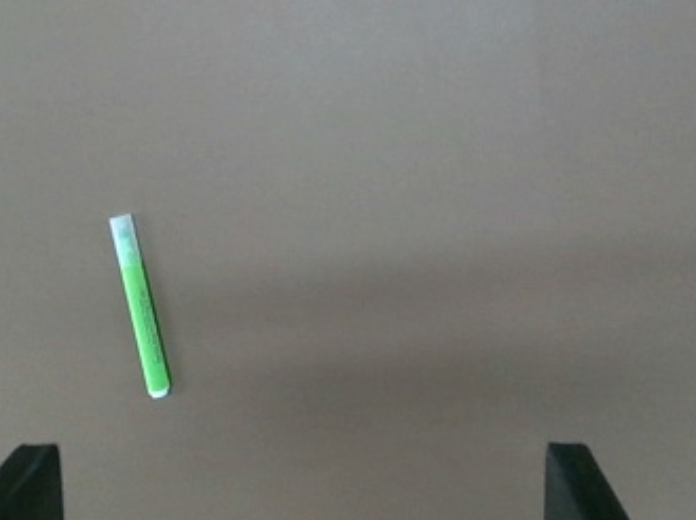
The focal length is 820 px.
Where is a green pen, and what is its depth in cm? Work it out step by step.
Location: (138, 303)
Edge pixels: (120, 214), (161, 396)
Span in the image = √((161 − 120)² + (396 − 214)²) = 187 px
Real span ≈ 13.2 cm
Distance from the camera = focal length × real span ÷ span in the image = 820 × 13.2 ÷ 187 = 57.9 cm
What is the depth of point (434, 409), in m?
0.576
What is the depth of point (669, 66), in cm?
55.2
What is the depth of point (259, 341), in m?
0.579
